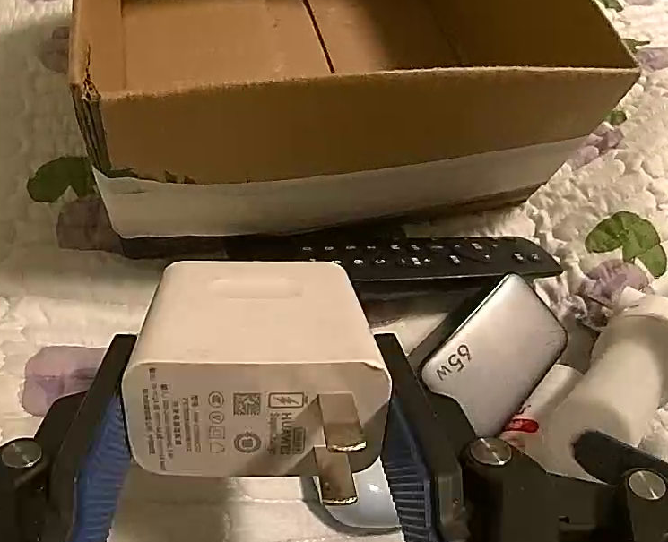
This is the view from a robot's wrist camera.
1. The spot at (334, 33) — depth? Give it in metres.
0.31 m
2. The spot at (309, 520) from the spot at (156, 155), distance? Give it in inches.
5 in
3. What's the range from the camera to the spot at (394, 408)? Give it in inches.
4 in
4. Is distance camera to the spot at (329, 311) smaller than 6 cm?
Nope
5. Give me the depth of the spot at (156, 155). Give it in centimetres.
16 cm
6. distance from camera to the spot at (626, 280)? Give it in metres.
0.24 m
